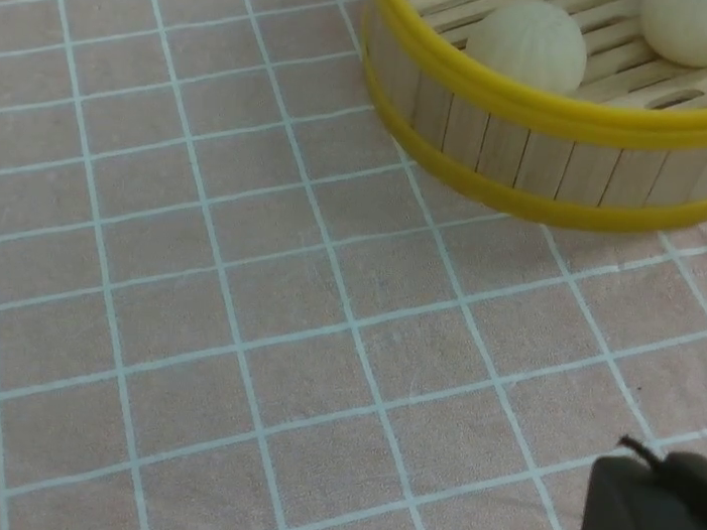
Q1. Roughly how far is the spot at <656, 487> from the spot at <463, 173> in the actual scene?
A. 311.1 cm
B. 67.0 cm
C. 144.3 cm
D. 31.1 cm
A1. D

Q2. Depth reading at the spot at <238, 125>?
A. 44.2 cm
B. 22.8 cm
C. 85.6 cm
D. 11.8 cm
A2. A

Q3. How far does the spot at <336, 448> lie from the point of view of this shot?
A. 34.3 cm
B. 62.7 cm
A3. A

